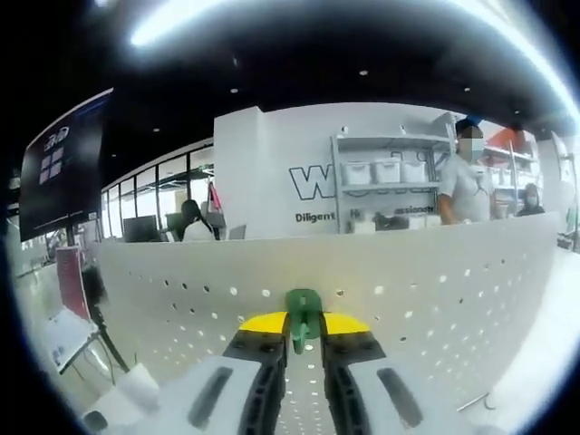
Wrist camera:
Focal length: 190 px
Need to know how much deeper the spot at (379, 72) is than the pegboard at (435, 290). Answer: 63.8 inches
Depth estimate for the green hook at (304, 308), please. Answer: 4.6 inches
What's the camera's distance to the spot at (372, 122)? Answer: 93.0 inches
What's the distance from my viewpoint to the spot at (314, 131)? Answer: 98.8 inches
I want to know how far the spot at (344, 269) is from the camera. Answer: 4.5 inches
Report the depth value at the spot at (165, 330). Answer: 5.9 inches
